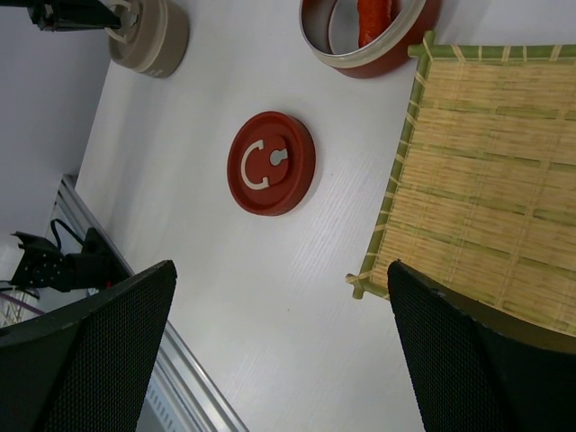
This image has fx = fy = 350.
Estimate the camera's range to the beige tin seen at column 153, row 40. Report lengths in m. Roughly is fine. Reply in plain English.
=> The camera is separated from the beige tin seen at column 153, row 40 by 0.49 m.
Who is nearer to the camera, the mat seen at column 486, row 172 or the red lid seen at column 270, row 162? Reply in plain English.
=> When the mat seen at column 486, row 172 and the red lid seen at column 270, row 162 are compared by distance to the camera, the closer is the mat.
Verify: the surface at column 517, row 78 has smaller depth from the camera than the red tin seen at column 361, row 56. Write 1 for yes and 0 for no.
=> 1
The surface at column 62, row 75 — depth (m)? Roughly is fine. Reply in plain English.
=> The surface at column 62, row 75 lies at roughly 0.69 m from the camera.
